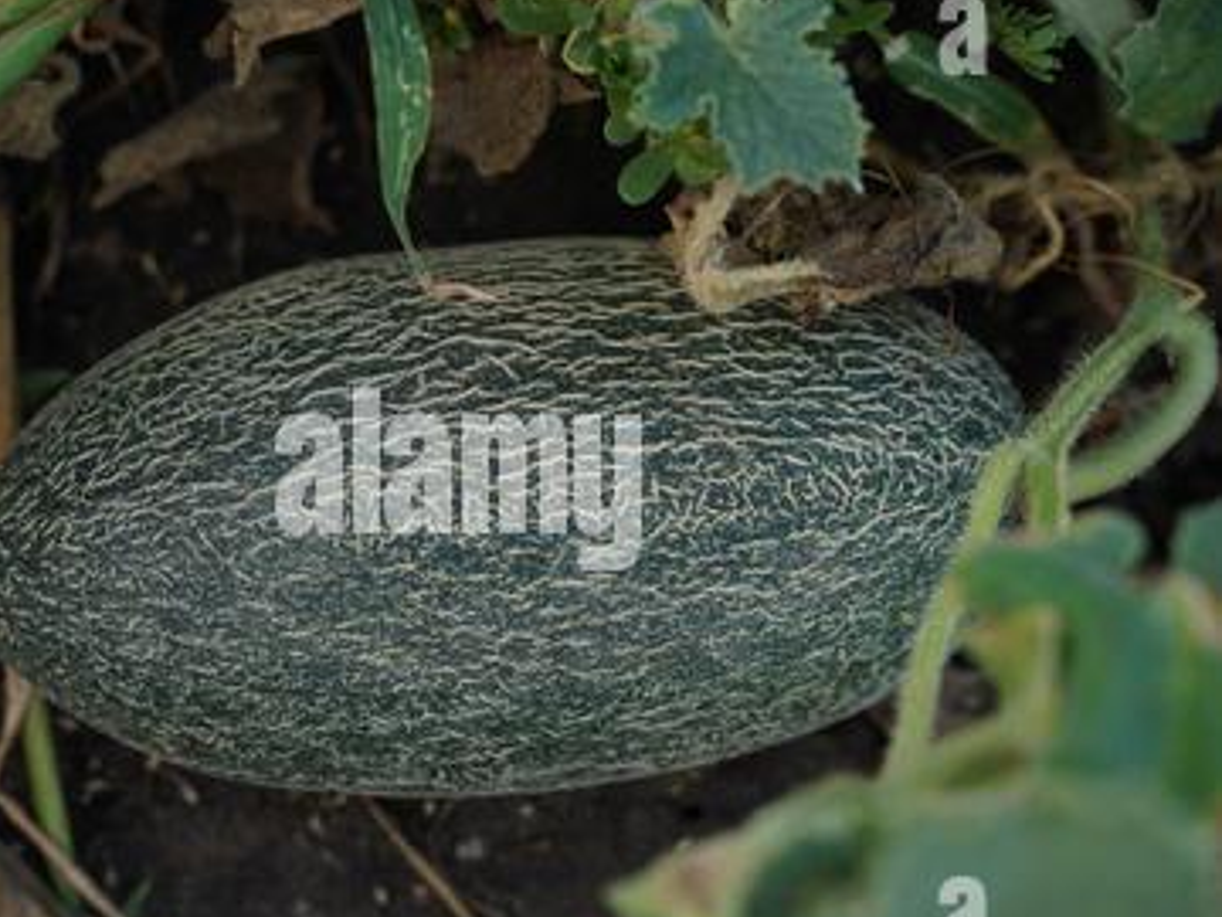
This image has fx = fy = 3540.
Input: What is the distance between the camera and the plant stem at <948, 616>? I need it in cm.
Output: 81.2
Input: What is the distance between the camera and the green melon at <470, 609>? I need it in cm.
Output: 90.6
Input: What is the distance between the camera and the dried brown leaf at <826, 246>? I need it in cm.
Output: 93.8
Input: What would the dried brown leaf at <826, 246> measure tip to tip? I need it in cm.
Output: 8.7
